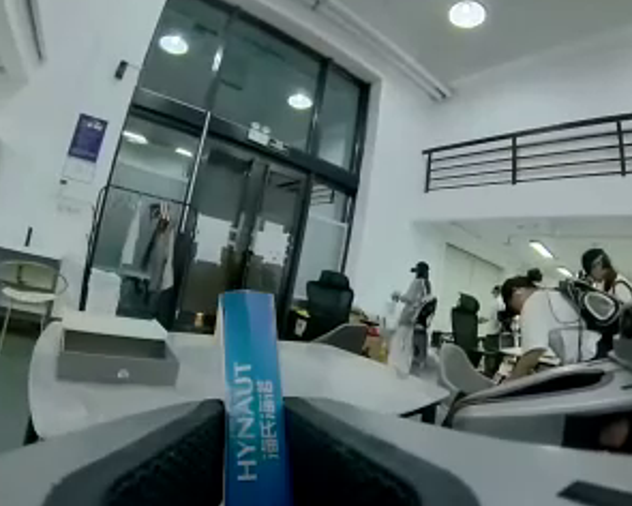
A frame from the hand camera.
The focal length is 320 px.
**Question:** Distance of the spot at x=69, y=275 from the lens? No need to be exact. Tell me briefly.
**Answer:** About 242 cm from the camera.

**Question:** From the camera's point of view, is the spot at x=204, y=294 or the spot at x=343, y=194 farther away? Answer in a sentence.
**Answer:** My answer is the spot at x=343, y=194.

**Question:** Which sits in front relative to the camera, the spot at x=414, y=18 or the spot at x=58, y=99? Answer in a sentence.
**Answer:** The nearer one is the spot at x=58, y=99.

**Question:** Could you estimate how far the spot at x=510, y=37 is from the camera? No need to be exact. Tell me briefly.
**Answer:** Roughly 431 cm.

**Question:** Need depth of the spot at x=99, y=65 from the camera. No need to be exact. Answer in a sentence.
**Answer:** That's 249 cm.

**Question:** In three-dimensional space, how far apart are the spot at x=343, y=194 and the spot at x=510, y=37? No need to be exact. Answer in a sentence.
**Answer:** I get 370 cm.

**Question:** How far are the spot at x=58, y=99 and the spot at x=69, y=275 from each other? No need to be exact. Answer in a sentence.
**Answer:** The distance is about 171 cm.

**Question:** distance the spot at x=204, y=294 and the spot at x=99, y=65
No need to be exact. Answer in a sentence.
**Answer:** My estimate is 278 cm.

